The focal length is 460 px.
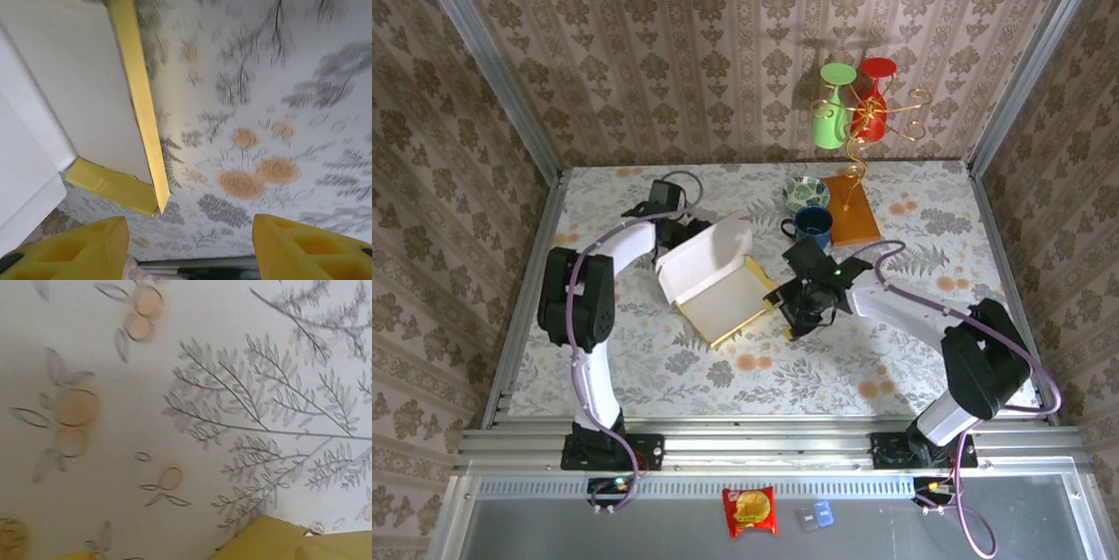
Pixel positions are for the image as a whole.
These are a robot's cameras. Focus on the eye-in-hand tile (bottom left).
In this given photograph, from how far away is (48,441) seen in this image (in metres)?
0.127

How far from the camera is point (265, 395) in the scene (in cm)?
17.2

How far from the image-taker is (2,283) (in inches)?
4.34

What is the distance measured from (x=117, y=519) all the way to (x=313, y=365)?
9.8cm

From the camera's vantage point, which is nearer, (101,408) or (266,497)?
(101,408)

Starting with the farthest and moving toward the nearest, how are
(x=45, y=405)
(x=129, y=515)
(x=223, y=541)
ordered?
(x=223, y=541) → (x=129, y=515) → (x=45, y=405)

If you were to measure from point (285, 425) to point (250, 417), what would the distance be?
0.020 metres

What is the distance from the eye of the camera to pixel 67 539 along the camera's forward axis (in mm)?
139

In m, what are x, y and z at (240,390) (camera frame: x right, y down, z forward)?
(0.019, -0.011, 0.164)

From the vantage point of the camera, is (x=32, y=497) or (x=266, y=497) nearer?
(x=32, y=497)

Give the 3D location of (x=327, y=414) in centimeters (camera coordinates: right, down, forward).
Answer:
(6.1, -0.3, 19.8)

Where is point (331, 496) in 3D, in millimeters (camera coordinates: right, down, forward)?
(67, 35, 214)

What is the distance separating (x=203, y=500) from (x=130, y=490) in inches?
1.26

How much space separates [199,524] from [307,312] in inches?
3.53

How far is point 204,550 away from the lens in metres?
0.174

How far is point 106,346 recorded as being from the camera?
130 mm

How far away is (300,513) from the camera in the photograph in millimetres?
203

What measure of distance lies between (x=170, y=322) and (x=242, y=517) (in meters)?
0.083

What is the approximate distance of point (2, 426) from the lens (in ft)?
0.391

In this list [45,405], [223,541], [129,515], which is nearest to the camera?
[45,405]

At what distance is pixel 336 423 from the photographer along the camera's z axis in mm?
203

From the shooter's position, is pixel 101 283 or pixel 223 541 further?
pixel 223 541

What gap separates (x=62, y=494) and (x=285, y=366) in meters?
0.094
